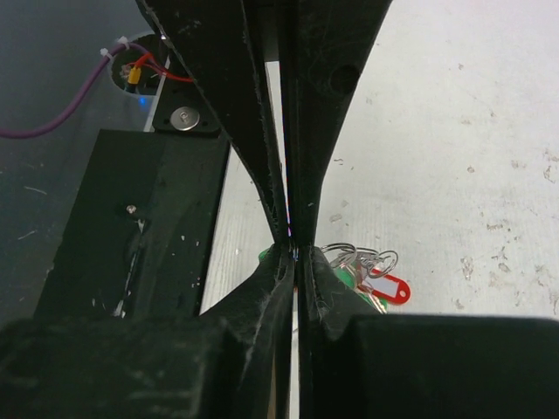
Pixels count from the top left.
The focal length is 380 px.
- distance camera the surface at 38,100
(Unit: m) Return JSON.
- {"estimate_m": 0.424}
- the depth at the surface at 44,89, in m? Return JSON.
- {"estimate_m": 0.430}
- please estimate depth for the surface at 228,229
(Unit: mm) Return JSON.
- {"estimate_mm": 351}
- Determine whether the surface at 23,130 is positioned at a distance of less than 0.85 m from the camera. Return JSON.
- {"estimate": true}
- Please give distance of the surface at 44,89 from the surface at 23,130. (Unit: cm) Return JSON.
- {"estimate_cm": 5.6}
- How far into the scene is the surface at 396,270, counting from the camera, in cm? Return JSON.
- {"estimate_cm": 32.5}
